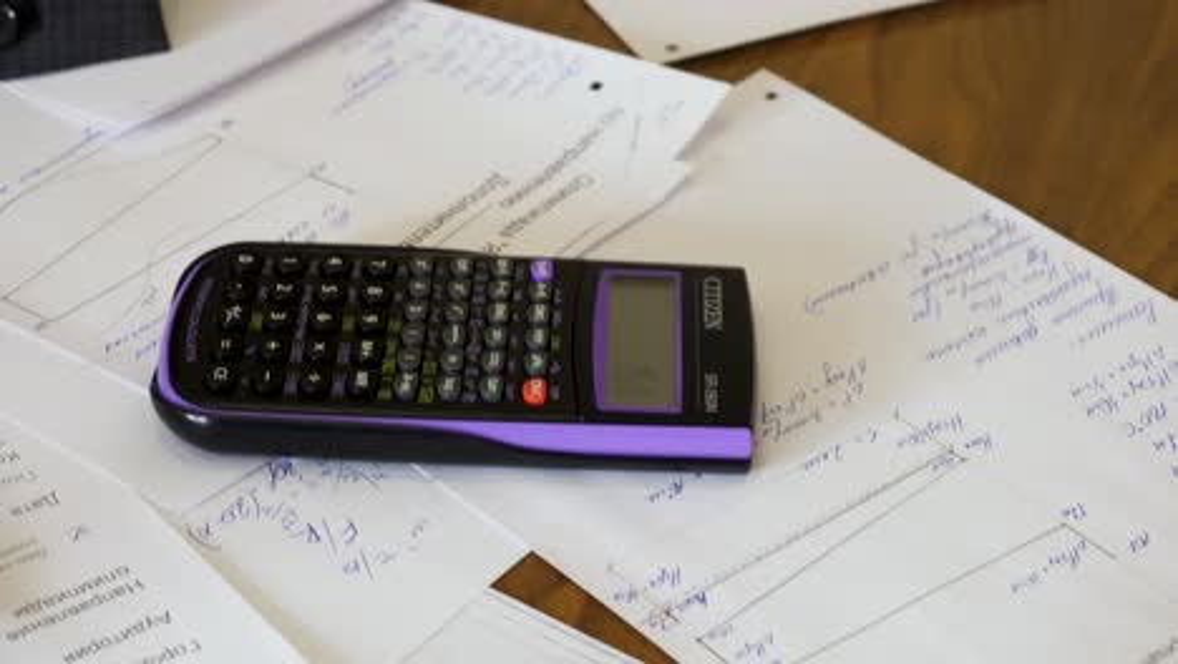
Checking: how far is the calculator lcd screen from my camera right now in centimeters? Round it.
Approximately 52 cm
Tell me the distance from the viewpoint to the calculator's purple casing. Give it in centimeters. Round it.
Approximately 50 cm
Could you estimate how far the scientific calculator is from the camera in centimeters? Round it.
Approximately 51 cm
How far apart are the calculator lcd screen at pixel 643,343 and the calculator's purple casing at pixel 494,431 in real space, point to point in centimeters? Round it.
Approximately 5 cm
Of the spot at 386,459 and the spot at 869,164, which sits deeper in the scene?
The spot at 869,164
Let me know the depth of the calculator keypad. Give it in centimeters. Round it.
Approximately 52 cm
Does the gap between the lens and the spot at 482,227 exceed 80 cm? (Y/N)
N
Tell me how far it is between the scientific calculator at pixel 459,355 and the calculator keypad at pixel 388,330. Give it in centimeters. Round it.
Approximately 2 cm
